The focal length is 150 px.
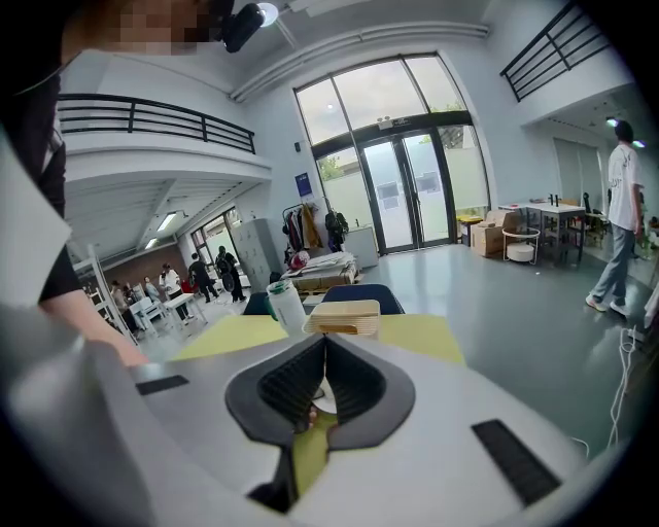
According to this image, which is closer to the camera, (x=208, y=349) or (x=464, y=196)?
(x=208, y=349)

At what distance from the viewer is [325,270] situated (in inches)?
92.47

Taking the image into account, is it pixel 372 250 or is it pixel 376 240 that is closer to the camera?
pixel 372 250

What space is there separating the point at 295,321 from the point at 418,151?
361.3 centimetres

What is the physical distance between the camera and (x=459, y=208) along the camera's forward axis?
2530 mm

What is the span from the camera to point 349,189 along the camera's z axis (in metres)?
3.14

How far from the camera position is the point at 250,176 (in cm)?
270.6

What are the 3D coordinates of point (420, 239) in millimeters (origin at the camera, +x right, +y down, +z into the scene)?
(1963, -441, 2978)

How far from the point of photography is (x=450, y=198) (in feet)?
8.24

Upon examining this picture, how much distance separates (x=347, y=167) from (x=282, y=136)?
1620mm

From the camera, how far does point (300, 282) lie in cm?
239.6

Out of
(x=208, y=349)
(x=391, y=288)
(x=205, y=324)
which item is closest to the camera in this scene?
(x=208, y=349)

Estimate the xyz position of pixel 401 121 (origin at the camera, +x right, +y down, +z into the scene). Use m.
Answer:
(1.458, -2.730, 2.304)

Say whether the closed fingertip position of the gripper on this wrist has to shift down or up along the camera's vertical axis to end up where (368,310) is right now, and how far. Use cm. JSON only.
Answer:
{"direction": "down", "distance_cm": 9.0}

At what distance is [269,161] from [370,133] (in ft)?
7.43

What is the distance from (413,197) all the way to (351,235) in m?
1.50

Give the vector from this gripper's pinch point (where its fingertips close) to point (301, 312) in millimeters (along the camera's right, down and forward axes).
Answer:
(-80, 123, 402)

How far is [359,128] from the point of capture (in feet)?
8.53

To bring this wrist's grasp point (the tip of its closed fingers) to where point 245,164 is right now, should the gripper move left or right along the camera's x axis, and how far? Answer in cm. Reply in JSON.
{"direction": "left", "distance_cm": 158.2}

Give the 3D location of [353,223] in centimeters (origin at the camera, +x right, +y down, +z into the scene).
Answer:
(58.2, -79.9, 333.8)

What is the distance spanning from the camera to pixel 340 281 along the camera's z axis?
217.3 cm

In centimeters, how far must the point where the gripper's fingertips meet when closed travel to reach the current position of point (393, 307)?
56.4

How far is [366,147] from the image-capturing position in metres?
2.74

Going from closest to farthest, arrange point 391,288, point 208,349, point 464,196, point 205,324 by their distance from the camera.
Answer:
1. point 208,349
2. point 391,288
3. point 464,196
4. point 205,324

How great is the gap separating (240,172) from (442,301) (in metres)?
3.69

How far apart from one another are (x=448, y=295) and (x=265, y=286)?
3693 mm
